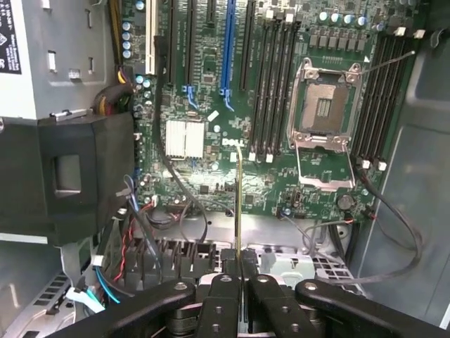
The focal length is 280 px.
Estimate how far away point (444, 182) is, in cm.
25.4
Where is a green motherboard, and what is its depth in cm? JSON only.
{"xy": [211, 183], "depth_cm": 35.0}
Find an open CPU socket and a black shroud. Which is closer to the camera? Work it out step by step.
Open CPU socket: at (324, 112), depth ~ 32.0 cm
Black shroud: at (63, 175), depth ~ 20.8 cm
Depths: 20.8 < 32.0
Closer to the camera: black shroud
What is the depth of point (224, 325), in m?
0.075
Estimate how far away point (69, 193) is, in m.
0.212
